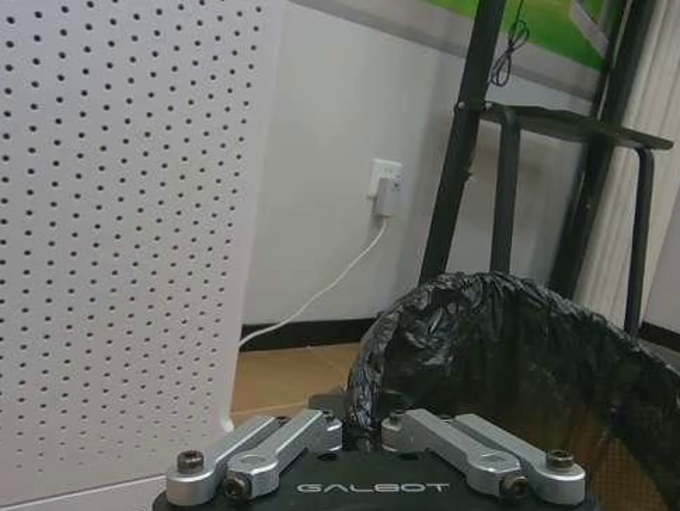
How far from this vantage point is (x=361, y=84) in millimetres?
1139

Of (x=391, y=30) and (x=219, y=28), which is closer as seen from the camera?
(x=219, y=28)

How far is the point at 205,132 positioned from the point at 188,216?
2.96 inches

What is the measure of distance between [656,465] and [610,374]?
1.90 inches

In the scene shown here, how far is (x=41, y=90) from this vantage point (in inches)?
15.75

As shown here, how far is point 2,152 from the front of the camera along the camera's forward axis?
15.55 inches

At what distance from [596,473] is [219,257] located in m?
0.359

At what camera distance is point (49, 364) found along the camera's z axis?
17.73 inches

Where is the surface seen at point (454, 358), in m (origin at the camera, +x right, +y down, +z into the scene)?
(0.054, 0.048, 0.257)

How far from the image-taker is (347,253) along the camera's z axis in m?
1.230

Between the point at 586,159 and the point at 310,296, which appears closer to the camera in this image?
the point at 310,296

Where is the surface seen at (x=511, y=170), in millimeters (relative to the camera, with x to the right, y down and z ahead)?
(332, -165, 1084)

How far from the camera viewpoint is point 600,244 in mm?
1571

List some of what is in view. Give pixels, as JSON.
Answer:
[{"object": "cable", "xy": [320, 292]}]

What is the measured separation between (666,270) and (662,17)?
763 millimetres

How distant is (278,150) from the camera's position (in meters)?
1.069

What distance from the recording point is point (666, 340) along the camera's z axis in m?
1.775

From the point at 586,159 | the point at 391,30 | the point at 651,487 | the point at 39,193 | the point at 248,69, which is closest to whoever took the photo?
the point at 651,487
